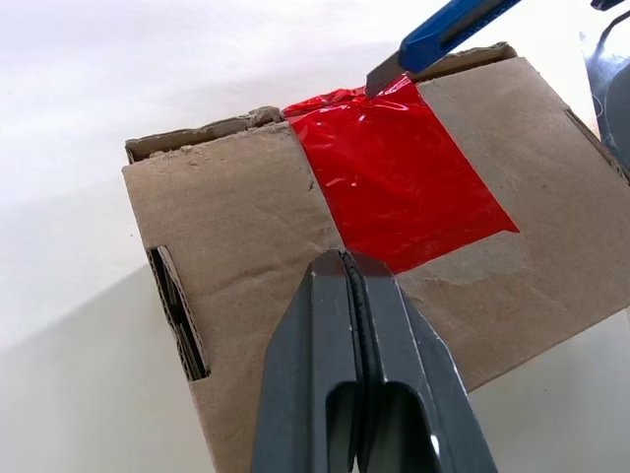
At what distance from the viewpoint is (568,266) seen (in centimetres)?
11.3

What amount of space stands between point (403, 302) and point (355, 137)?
6.1 cm

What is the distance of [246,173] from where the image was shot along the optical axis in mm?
120

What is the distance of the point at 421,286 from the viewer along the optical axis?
108 mm

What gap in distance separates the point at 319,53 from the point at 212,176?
0.128 m

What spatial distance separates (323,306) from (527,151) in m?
0.107

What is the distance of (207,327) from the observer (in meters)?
0.092

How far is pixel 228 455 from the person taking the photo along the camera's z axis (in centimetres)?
8.1

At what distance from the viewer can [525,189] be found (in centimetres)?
12.7

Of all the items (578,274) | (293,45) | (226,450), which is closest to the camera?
(226,450)

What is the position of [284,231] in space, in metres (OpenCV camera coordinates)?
(-0.009, -0.002, 0.114)

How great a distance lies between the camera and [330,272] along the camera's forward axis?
0.076 meters

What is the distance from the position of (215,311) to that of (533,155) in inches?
4.60

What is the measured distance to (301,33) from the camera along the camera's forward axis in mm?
212

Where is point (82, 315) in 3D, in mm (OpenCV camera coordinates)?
(-87, 29, 142)

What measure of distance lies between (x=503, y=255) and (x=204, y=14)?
202mm

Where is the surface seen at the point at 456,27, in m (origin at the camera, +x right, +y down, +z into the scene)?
(0.036, -0.054, 0.098)

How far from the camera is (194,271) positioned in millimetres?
98

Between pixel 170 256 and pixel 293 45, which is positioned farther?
pixel 293 45

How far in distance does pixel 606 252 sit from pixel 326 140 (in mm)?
92

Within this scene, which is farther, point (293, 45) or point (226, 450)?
point (293, 45)

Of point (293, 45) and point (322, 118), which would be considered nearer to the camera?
point (322, 118)

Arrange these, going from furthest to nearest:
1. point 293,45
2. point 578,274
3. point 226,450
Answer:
point 293,45 → point 578,274 → point 226,450
